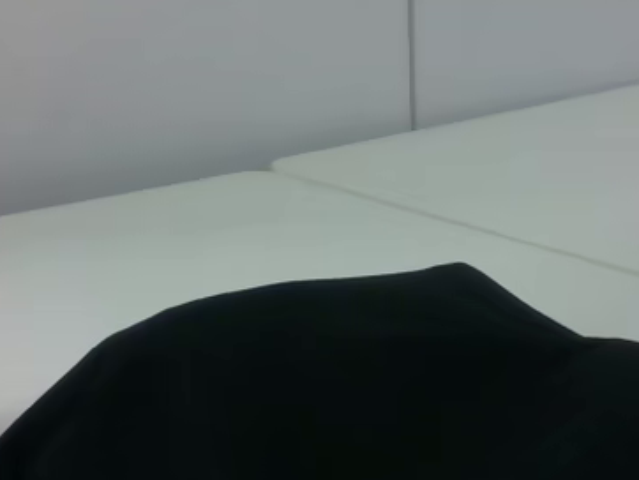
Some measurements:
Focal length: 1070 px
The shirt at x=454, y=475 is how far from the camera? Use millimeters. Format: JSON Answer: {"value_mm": 357}
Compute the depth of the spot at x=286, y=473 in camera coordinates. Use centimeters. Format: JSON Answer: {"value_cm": 36.6}
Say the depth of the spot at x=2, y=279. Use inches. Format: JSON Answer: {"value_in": 24.5}
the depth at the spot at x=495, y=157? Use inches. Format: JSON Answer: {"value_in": 33.9}
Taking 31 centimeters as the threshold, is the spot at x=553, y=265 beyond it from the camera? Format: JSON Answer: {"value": true}
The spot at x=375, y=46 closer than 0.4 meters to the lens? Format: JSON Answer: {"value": false}
